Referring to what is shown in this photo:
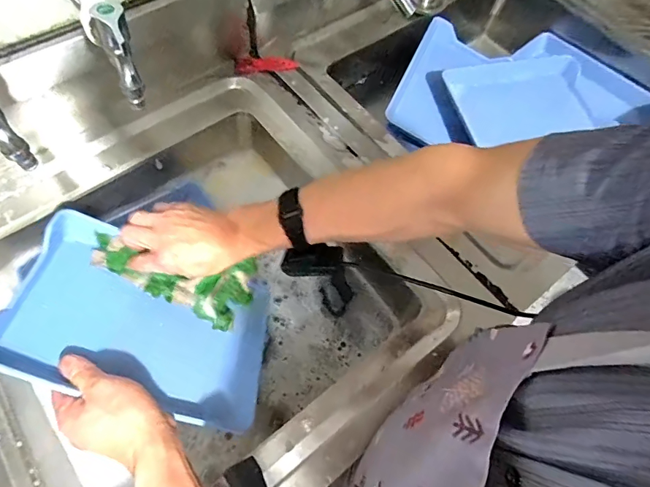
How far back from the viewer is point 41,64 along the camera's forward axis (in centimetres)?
51.1

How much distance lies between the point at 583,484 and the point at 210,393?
0.376 metres

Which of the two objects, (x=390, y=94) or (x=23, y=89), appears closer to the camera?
(x=23, y=89)

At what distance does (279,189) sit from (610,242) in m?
0.530

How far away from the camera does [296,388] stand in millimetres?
586

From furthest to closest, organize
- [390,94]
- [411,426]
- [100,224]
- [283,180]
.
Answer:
1. [390,94]
2. [283,180]
3. [100,224]
4. [411,426]

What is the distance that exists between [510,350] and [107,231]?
1.504 ft

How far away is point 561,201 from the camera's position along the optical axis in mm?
281

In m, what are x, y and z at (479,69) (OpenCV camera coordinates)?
(0.284, -0.322, 0.785)

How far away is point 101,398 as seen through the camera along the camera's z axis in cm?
36.7

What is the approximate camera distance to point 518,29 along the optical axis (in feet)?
3.205

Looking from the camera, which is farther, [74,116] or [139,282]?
[74,116]

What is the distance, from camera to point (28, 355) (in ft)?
1.316

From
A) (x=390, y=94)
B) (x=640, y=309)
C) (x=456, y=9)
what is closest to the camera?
(x=640, y=309)

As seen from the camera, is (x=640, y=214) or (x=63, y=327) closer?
(x=640, y=214)

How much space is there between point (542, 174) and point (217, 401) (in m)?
0.396

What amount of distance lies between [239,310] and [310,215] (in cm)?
20.7

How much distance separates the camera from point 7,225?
53.4 cm

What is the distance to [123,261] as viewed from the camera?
50.2cm

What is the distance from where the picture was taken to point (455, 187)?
14.06 inches

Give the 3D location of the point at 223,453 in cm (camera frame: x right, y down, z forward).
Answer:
(-13.1, 27.0, 54.1)

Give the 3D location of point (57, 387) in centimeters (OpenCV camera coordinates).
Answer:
(-24.7, 13.2, 37.6)

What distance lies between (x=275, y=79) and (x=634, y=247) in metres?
0.564
